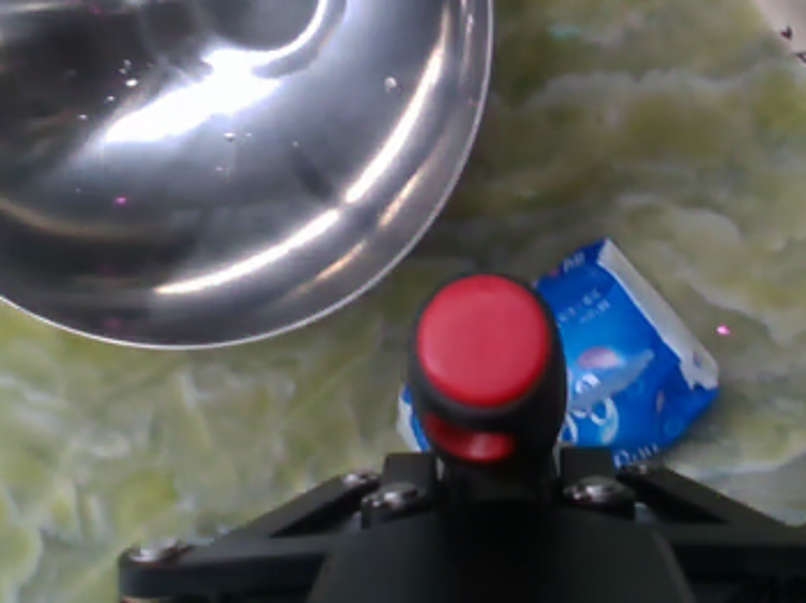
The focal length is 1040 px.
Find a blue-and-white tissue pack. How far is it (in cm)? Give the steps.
Pixel: (639, 364)
Opposite edges: (537, 281), (674, 443)
Apparent size = sqrt((674 - 537)^2 + (443 - 281)^2) = 212 px
Physical size ≈ 10.4 cm
Distance = focal length * physical size / apparent size = 1040 * 10.4 / 212 = 51.0 cm
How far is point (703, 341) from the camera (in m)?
0.543
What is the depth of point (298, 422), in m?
0.582
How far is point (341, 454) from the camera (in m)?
0.584
